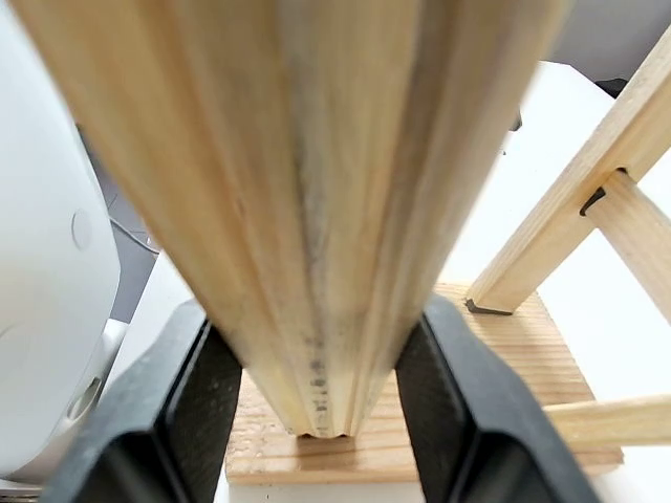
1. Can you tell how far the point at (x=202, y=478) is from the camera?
65 mm
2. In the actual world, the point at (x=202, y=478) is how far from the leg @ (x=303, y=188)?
62 mm
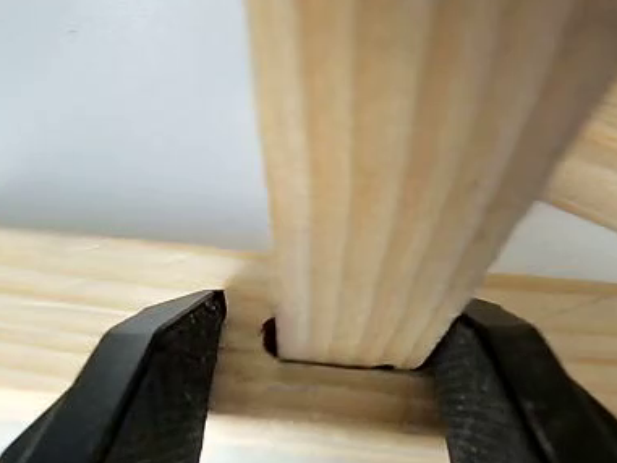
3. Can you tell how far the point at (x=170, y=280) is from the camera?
107 mm
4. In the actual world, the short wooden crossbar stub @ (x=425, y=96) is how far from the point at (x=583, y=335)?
74 mm
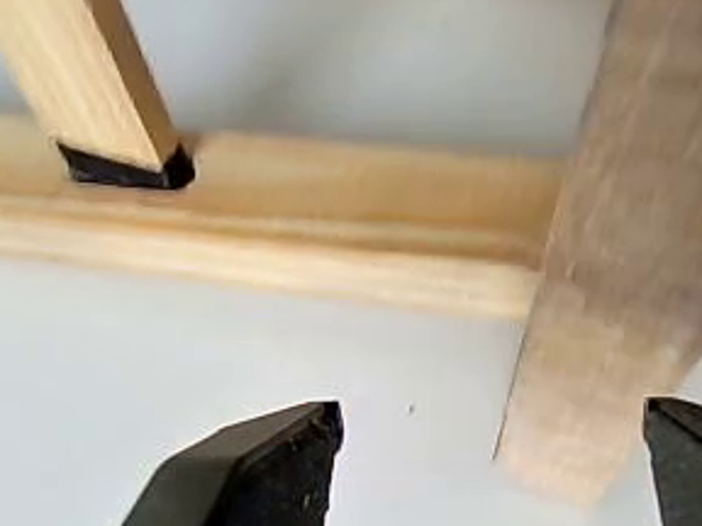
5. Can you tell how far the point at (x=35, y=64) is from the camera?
194 mm
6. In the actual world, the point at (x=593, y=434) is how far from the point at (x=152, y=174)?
137 mm
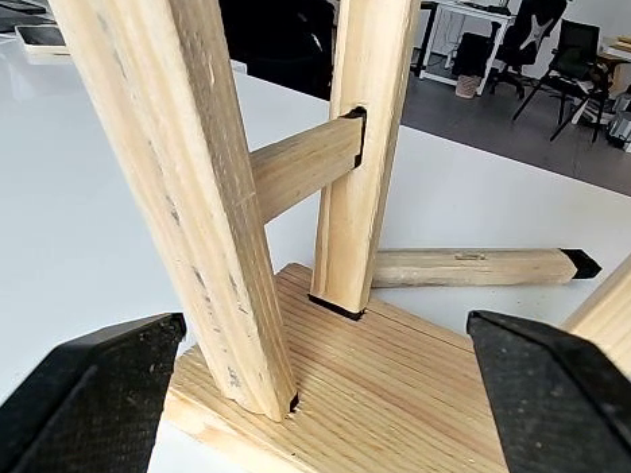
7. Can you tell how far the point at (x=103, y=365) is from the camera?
63 mm
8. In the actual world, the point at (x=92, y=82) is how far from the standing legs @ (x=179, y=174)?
29 mm
